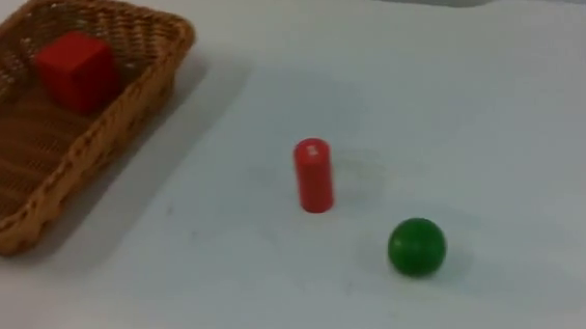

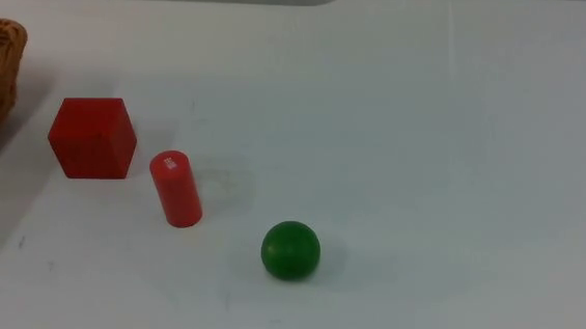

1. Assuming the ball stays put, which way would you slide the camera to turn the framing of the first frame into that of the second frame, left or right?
right
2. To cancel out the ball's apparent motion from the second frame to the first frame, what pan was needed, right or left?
right
